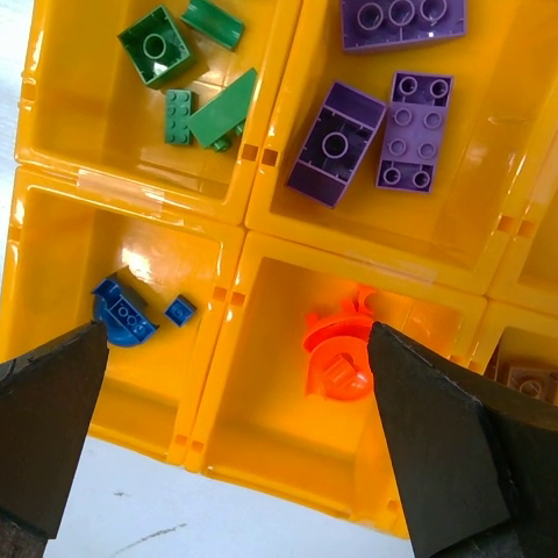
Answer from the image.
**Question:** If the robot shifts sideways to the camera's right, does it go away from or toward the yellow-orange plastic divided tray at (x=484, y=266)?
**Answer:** Toward

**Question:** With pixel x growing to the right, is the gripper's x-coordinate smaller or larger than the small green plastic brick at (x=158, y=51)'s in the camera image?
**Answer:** Larger

